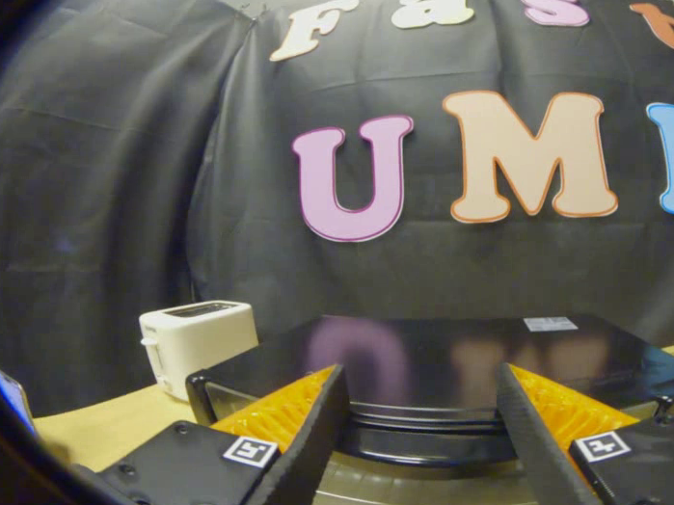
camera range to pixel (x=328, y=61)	0.76 metres
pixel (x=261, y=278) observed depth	0.84 metres
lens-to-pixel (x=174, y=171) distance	0.81 metres
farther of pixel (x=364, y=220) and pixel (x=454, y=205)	Pixel (x=364, y=220)
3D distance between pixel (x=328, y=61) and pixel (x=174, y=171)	0.56 metres
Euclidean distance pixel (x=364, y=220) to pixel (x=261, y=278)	0.34 metres
